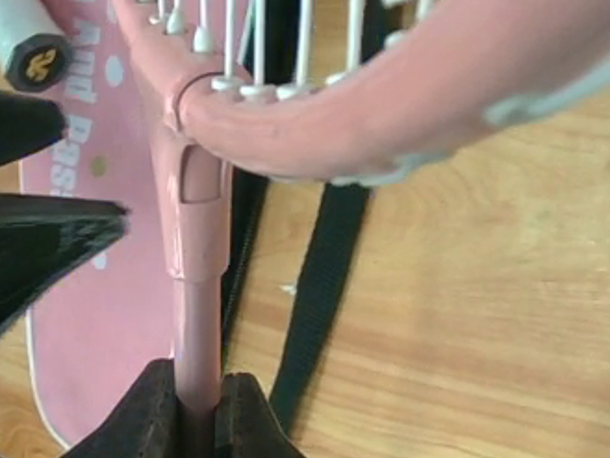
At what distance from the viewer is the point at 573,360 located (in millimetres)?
220

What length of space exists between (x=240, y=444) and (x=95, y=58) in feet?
0.818

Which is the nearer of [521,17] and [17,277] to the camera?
[521,17]

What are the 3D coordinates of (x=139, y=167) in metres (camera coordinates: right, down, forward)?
(-0.064, -0.023, 0.306)

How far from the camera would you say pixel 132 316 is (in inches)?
12.59

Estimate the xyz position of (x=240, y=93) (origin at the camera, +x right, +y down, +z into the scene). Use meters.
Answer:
(-0.008, -0.016, 0.097)

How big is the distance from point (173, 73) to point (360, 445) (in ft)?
0.644

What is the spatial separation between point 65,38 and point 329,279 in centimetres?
14.4

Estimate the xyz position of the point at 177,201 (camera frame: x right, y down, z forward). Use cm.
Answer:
(-1.7, -0.4, 10.5)

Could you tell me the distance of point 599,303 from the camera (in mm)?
213

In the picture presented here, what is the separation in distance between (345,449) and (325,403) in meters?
0.017

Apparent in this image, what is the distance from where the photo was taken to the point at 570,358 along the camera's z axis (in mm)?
221

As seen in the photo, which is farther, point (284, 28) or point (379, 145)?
point (284, 28)

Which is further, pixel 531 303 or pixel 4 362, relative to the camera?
pixel 4 362

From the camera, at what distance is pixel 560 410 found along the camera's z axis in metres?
0.224

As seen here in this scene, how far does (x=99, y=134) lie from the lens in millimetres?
318

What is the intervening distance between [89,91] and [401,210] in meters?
0.145

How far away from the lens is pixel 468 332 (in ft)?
0.785

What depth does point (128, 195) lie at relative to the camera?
0.310m

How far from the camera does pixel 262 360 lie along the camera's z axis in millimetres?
296

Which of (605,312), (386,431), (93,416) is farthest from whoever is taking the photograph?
(93,416)

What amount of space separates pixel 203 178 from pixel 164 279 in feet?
0.678

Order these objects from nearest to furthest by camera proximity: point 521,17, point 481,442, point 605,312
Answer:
point 521,17, point 605,312, point 481,442
